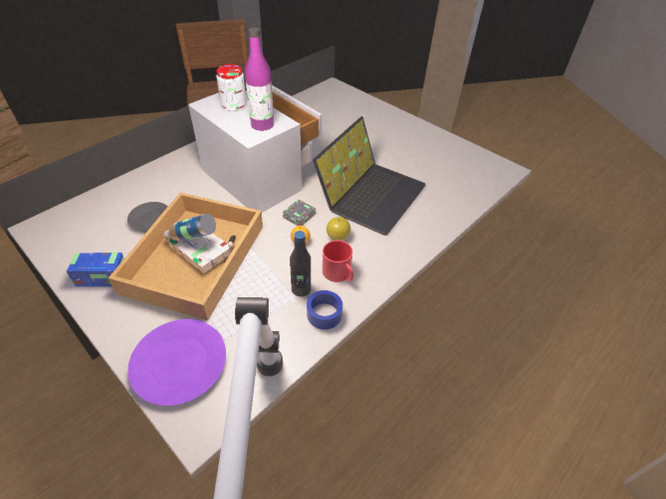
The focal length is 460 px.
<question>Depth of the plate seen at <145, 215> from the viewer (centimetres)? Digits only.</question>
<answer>156</answer>
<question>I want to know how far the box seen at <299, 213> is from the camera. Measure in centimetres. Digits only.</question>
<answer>156</answer>
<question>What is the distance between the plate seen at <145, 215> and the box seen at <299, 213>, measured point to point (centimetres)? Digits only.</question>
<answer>53</answer>
